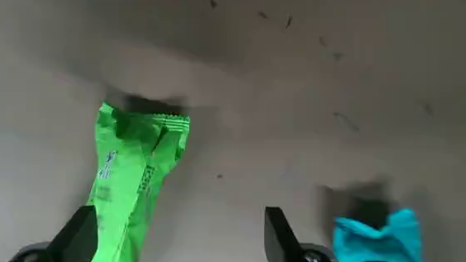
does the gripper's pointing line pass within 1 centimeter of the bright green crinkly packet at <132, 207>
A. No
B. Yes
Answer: A.
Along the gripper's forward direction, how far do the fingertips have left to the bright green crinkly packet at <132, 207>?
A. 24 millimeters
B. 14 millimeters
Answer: A.
